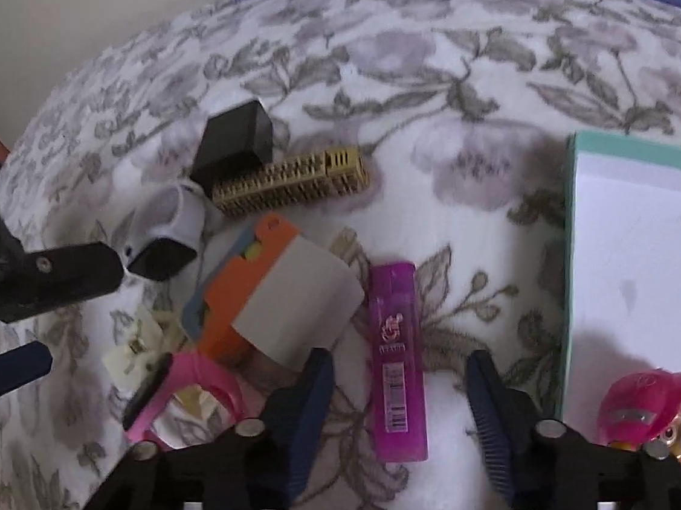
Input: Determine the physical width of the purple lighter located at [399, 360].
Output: around 1.9 cm
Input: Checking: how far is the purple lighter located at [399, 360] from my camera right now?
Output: around 13.3 cm
